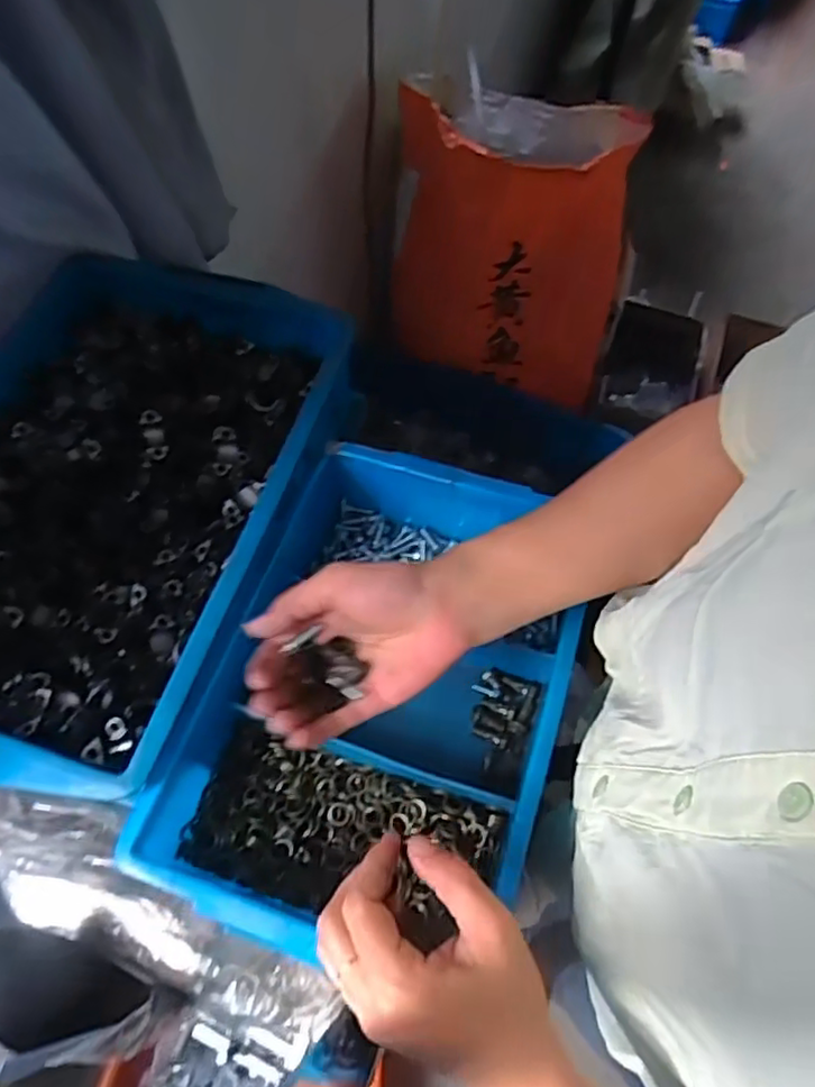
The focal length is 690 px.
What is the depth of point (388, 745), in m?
0.461
